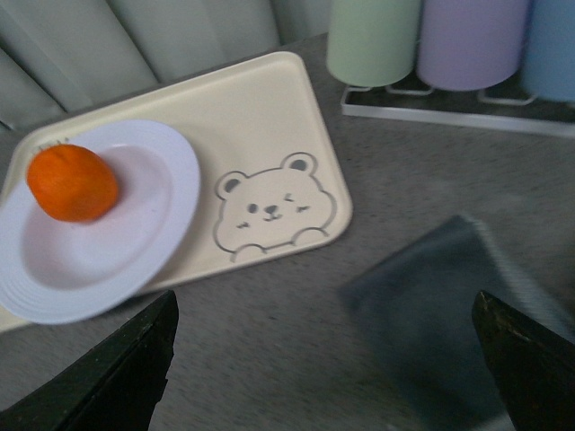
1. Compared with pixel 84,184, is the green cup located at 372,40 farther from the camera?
no
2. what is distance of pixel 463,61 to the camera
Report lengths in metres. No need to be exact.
In camera coordinates, pixel 463,61 has a depth of 0.27 m.
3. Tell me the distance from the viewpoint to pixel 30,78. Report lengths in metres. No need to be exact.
The distance between the lens and pixel 30,78 is 0.45 m.
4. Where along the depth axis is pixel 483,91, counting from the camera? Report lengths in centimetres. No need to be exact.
The distance between the lens and pixel 483,91 is 34 cm.
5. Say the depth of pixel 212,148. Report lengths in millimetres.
The z-distance from the camera to pixel 212,148 is 393 mm.
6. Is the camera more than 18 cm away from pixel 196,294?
yes
